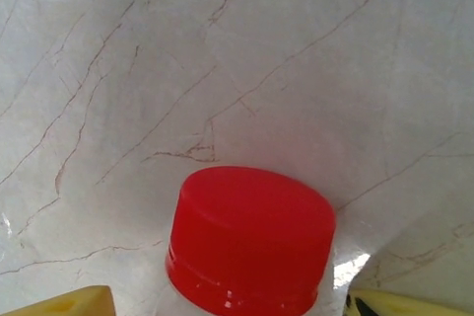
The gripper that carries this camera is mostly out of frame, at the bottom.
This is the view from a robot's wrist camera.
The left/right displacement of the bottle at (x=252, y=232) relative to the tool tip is 0.3 cm to the right.
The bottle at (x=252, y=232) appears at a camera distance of 6.1 cm.
